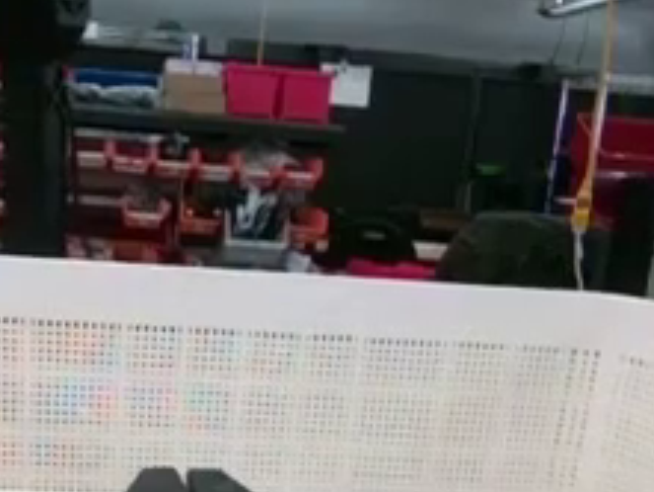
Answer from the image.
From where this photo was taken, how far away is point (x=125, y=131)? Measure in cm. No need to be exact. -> About 226 cm.
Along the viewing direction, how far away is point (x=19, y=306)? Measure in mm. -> That's 388 mm.
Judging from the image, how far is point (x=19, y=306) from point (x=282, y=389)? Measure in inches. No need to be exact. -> They're about 5 in apart.
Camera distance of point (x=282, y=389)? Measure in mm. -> Roughly 426 mm from the viewpoint.
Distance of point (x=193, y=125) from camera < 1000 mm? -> no
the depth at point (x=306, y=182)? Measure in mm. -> 2299 mm, roughly.
